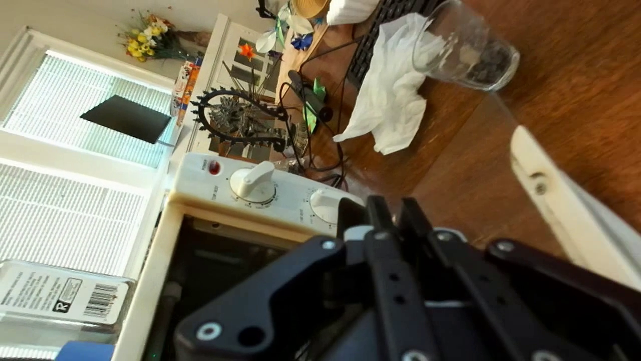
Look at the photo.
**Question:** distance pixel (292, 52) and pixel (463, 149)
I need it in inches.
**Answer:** 31.7 inches

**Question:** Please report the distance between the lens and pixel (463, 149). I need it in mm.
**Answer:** 295 millimeters

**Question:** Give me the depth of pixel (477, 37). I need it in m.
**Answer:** 0.246 meters

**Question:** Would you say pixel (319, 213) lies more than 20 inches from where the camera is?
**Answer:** no

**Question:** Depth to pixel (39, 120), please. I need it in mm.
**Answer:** 2110 millimeters

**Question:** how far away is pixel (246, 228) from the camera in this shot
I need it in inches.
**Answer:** 11.9 inches

